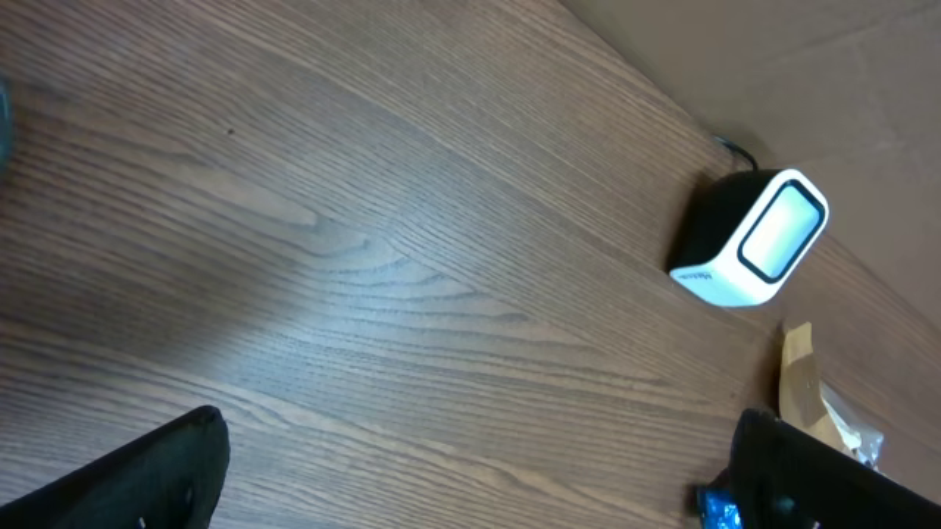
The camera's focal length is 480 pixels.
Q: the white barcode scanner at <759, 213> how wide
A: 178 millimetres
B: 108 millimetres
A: B
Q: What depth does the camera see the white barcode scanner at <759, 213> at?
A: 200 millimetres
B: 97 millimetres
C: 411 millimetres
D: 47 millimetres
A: C
